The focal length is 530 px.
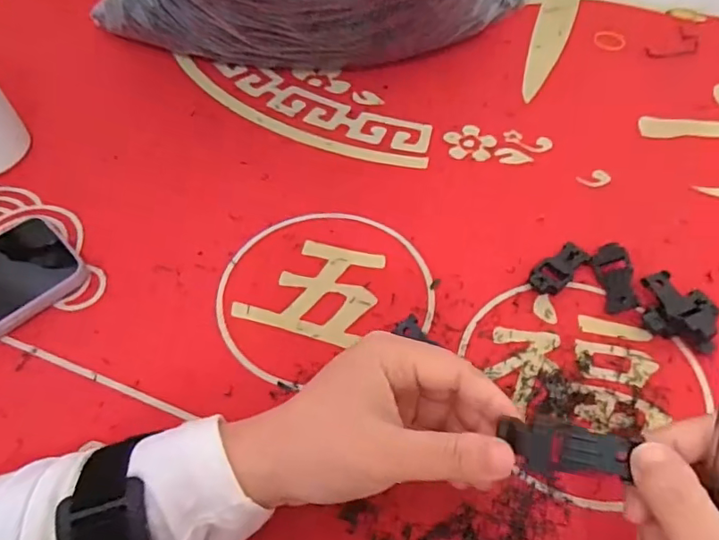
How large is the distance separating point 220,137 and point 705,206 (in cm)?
39.6

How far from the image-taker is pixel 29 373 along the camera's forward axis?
0.322m

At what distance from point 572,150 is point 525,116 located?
5.5 cm

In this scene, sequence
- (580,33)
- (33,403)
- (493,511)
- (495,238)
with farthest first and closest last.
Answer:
(580,33) → (495,238) → (33,403) → (493,511)

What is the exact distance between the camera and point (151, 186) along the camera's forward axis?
1.409 feet

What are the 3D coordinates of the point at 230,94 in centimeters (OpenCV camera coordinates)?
(-12.1, -16.5, 49.5)

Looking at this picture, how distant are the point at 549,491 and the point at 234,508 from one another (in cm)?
16.3

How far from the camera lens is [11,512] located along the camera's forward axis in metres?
0.217

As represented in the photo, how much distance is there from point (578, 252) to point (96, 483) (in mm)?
313

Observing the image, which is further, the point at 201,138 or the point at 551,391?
the point at 201,138

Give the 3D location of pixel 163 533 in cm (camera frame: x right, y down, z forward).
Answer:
(-8.1, 10.9, 21.8)

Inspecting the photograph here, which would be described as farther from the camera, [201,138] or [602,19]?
[602,19]

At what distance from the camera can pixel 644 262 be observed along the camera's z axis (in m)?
0.365

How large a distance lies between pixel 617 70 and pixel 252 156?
1.159 ft

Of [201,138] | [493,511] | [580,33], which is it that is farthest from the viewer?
[580,33]

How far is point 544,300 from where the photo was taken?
1.140ft

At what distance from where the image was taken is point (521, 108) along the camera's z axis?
0.472 m

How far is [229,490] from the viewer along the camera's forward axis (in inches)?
8.55

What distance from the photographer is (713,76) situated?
19.41 inches

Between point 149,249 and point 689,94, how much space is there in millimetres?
484

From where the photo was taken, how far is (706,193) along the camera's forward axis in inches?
16.05

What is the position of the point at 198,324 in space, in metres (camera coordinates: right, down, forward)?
(-0.105, 0.035, 0.345)

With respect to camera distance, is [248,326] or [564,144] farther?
[564,144]
